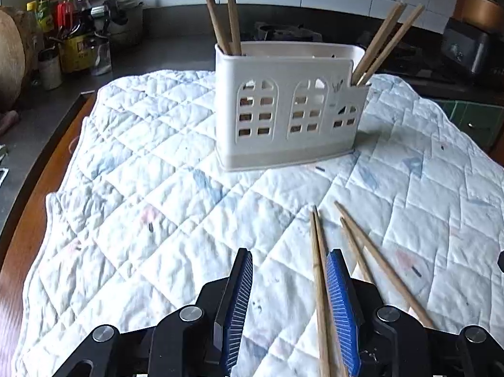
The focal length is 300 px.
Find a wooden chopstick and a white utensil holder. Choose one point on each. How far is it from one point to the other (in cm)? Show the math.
Wooden chopstick: pixel (354, 227), depth ~ 30.5 cm
White utensil holder: pixel (287, 106), depth ~ 32.4 cm
Offset in the image plane ~ 15.0 cm
Depth offset = 32.4 - 30.5 = 1.9 cm
Total distance = sqrt(offset in the image plane**2 + depth offset**2) = sqrt(15.0**2 + 1.9**2) = 15.1 cm
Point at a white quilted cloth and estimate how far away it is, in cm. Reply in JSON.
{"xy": [146, 220], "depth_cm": 28.1}
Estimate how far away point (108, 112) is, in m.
0.434
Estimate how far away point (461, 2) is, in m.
1.133
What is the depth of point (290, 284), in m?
0.248
